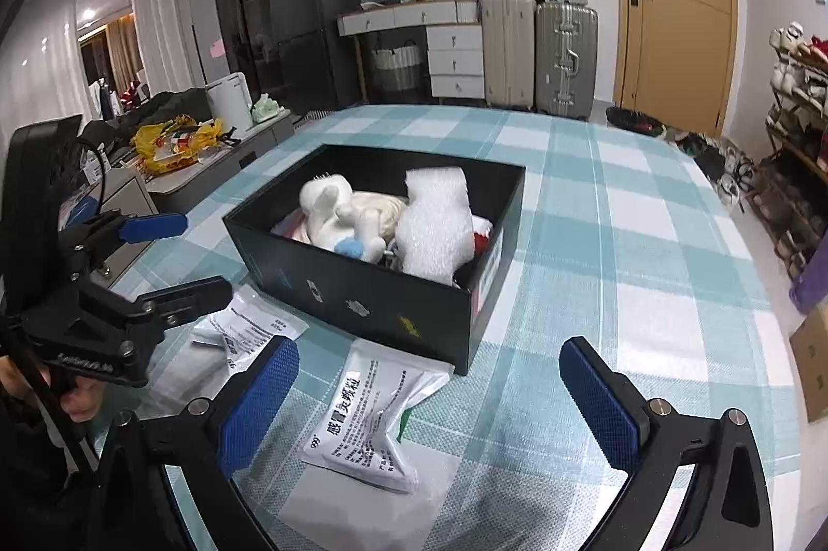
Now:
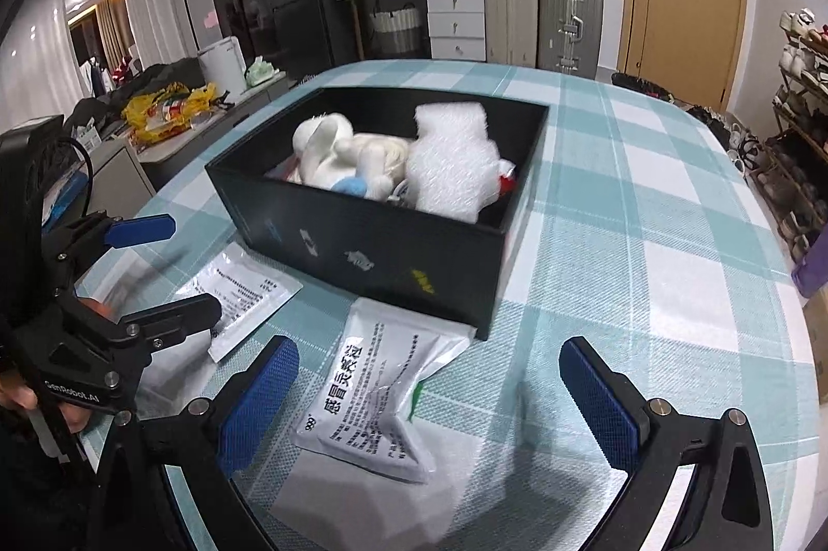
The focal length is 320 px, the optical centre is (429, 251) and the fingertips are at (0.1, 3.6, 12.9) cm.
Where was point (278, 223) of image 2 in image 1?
[287, 272]
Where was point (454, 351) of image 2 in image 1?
[436, 385]
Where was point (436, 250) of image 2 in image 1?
[420, 304]
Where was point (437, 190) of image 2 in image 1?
[420, 254]
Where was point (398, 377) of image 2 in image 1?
[389, 405]
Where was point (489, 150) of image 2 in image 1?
[466, 216]
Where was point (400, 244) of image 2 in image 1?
[390, 298]
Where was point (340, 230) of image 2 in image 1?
[341, 284]
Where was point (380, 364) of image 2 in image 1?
[374, 394]
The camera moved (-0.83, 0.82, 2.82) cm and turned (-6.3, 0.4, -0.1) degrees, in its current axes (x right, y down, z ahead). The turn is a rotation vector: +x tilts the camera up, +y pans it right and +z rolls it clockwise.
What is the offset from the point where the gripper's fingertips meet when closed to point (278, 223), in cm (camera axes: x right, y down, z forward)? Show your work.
Match in image 1: (287, 272)
Lens distortion: too large to triangulate
Estimated depth ≈ 15.6 cm
Right of the camera ≈ -8.1 cm
Down from the camera ≈ -1.5 cm
Offset = (right, down, depth) − fingertips = (-8.1, -1.5, 15.6) − (0.1, 3.6, 12.9) = (-8.2, -5.1, 2.7) cm
If I closed now, would that point be between the fingertips? no
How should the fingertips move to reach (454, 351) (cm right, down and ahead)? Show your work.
Match in image 1: (436, 385)
Lens distortion: small
Corrected for the turn = (436, 385) rotated by (6.3, -0.4, 0.1) degrees = (433, 345)
Shift in x = 433 − 454 = -21 px
Pixels from centre = 433 − 429 = 4 px
Depth = (focal length × move right − pixels from centre × move ahead) ÷ shift = (320 × (-0.83) − 4 × 2.82) ÷ (-21) = (-265.6 − 11.28) ÷ (-21) = -276.88 ÷ (-21) = 13.2 cm
Right of the camera ≈ 1.0 cm
Down from the camera ≈ 4.3 cm
Offset = (right, down, depth) − fingertips = (1.0, 4.3, 13.2) − (0.1, 3.6, 12.9) = (0.9, 0.7, 0.3) cm
If I closed now, would that point be between the fingertips? yes
